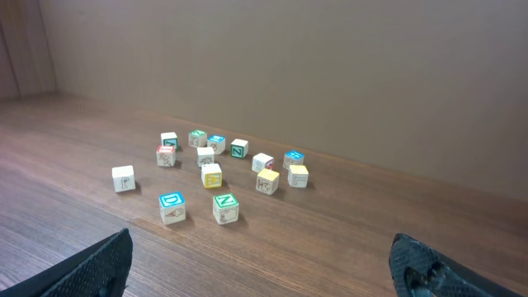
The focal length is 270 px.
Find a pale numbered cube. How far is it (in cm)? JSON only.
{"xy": [171, 199], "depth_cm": 37.3}
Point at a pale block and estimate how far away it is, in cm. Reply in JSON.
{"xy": [121, 172], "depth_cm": 42.5}
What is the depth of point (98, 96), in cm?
86.6
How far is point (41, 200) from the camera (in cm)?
39.2
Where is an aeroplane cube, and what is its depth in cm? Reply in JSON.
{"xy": [268, 176], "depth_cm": 45.6}
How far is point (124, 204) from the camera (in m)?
0.40
